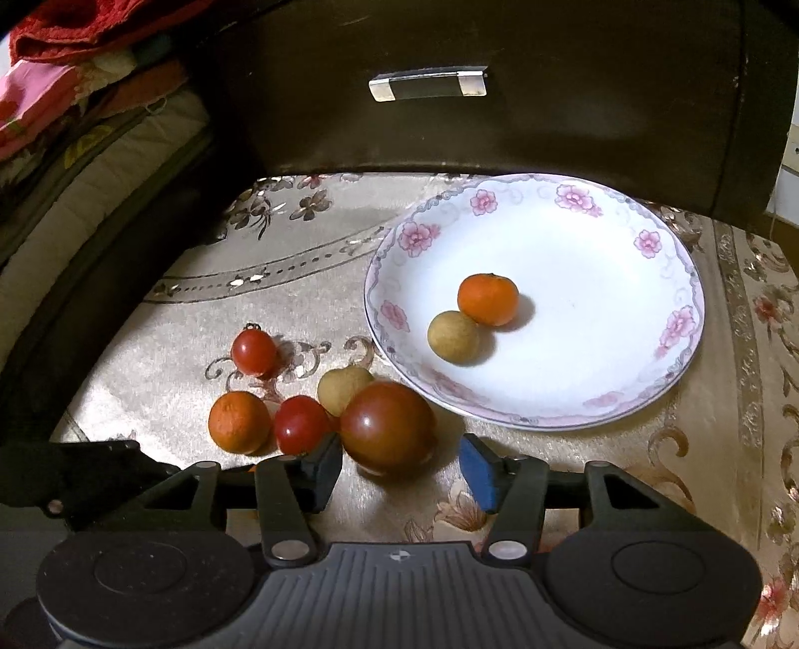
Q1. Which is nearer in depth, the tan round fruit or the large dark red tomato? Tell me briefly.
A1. The large dark red tomato is the nearer one.

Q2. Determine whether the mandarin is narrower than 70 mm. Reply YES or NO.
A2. YES

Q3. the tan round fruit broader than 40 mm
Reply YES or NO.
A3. NO

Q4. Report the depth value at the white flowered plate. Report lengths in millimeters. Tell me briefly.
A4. Depth: 168 mm.

